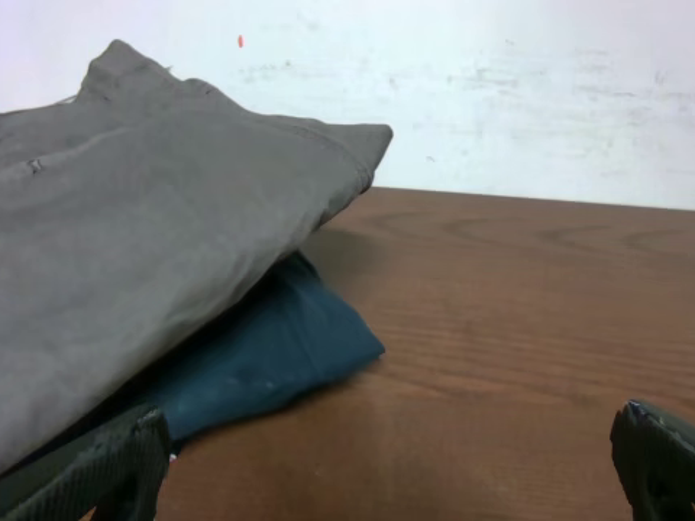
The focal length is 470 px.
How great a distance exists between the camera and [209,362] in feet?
0.876

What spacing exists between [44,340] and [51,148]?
5.56 inches

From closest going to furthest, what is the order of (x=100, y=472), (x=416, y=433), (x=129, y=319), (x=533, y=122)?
1. (x=100, y=472)
2. (x=129, y=319)
3. (x=416, y=433)
4. (x=533, y=122)

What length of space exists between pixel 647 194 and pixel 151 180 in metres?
0.560

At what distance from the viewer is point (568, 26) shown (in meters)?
0.472

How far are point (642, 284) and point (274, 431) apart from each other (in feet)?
1.184

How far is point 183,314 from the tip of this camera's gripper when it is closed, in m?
0.159

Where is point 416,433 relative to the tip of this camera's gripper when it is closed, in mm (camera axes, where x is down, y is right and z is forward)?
(73, 34, 191)

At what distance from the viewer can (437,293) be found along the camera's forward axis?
0.408 m

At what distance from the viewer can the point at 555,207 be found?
559mm

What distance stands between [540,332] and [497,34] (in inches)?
12.75

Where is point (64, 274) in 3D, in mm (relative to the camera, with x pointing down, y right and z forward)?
(6, -128, 226)

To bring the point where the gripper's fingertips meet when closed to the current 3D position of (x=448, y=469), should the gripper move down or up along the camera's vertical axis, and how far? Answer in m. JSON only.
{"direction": "down", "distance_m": 0.087}

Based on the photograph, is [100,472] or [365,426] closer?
[100,472]

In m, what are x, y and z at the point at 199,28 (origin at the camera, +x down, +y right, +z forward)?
(-0.261, -0.165, 0.544)

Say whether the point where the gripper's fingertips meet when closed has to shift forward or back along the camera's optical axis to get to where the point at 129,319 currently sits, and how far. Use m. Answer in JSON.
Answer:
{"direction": "forward", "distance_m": 0.124}

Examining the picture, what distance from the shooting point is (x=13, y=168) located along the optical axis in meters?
0.279

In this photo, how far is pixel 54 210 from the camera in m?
0.253

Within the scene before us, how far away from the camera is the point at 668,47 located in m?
0.465

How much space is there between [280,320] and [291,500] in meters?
0.099

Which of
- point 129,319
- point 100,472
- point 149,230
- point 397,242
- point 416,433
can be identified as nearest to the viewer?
point 100,472

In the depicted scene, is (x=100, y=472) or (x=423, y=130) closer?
(x=100, y=472)

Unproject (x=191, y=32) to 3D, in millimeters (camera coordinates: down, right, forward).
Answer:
(-258, -174, 548)

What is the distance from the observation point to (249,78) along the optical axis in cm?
56.0

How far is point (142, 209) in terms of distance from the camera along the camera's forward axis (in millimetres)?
253

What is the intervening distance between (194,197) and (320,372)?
122 millimetres
